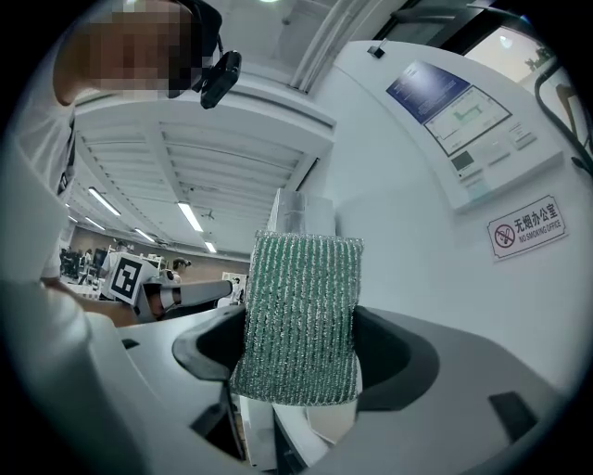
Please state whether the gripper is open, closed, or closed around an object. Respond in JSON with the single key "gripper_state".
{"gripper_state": "closed around an object"}

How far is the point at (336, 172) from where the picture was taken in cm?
105.3 cm

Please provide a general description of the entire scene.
The photograph shows an indoor workspace with a white ceiling, strip lights and a white wall bearing an informational poster and a no-smoking sign. In the foreground, a green and silver textured pad is positioned between the dark fingers of a gripper. A person whose face is pixelated appears at the upper left, and a black-and-white square marker is visible in the background.

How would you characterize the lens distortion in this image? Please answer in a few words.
Strong fisheye distortion with dark corners.

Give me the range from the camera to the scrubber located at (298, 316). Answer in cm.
7.6 cm

